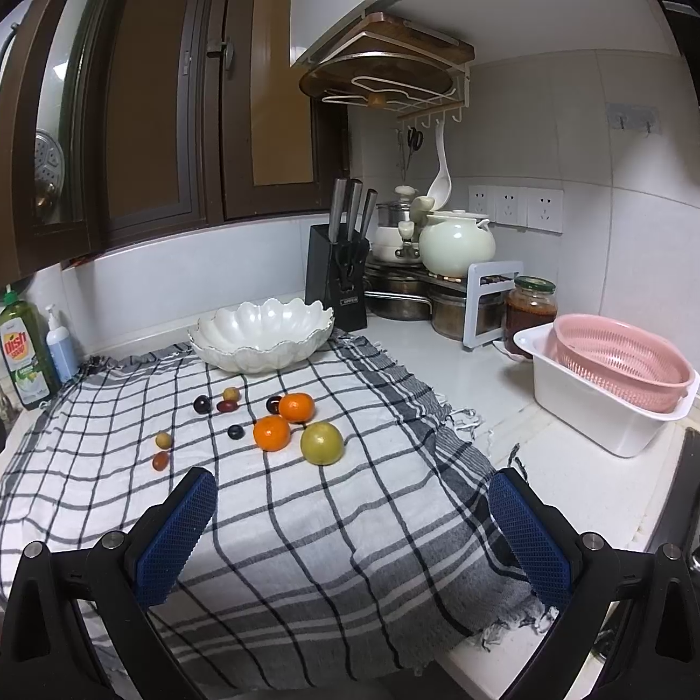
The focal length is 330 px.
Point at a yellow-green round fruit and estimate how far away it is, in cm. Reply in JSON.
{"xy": [322, 443], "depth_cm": 35.1}
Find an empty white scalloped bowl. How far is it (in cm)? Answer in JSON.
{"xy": [262, 334], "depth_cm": 70.0}
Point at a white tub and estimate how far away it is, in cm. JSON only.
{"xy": [583, 409], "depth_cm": 35.4}
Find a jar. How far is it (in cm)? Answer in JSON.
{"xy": [531, 313], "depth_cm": 53.6}
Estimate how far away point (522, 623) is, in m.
0.176
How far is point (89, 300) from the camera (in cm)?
55.6
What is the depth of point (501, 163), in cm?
58.3
